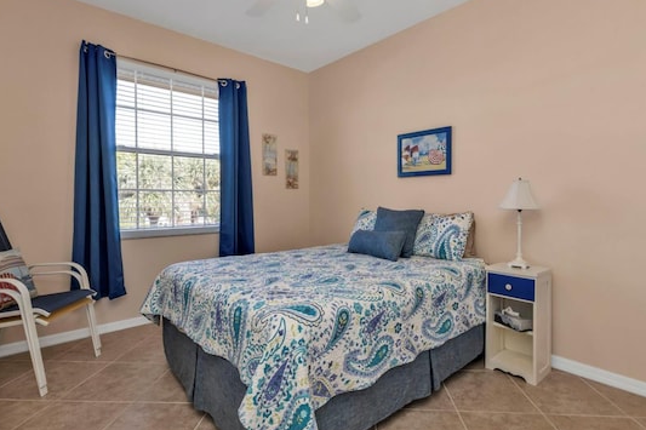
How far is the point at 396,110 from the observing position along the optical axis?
3.38 m

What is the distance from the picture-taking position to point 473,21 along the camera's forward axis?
2753 mm

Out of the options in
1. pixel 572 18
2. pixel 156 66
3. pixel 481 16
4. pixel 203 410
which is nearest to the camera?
pixel 203 410

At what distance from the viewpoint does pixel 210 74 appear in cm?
365

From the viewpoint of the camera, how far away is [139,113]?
131 inches

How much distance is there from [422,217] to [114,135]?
279 centimetres

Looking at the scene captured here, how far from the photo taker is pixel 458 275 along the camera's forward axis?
2229 millimetres

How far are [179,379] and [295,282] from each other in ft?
3.47

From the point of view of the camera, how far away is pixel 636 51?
1.97 metres

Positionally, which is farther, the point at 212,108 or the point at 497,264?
the point at 212,108

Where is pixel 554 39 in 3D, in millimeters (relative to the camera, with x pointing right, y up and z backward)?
(1624, 1232, -2300)

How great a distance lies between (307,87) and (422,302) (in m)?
3.44

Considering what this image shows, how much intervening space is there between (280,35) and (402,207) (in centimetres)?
213

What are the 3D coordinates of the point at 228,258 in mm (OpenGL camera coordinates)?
(-712, -330, -2633)

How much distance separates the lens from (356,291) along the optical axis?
5.79 feet

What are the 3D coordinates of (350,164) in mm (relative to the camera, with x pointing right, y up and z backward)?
(329, 590, -3925)

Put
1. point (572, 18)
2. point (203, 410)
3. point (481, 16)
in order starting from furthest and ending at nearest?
point (481, 16), point (572, 18), point (203, 410)

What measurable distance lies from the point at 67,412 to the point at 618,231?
3.41m

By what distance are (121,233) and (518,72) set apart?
3.60 m

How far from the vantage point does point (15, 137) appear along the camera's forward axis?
271 cm

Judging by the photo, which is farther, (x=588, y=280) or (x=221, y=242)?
(x=221, y=242)

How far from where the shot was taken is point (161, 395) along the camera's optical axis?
2118 millimetres

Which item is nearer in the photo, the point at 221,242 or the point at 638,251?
the point at 638,251
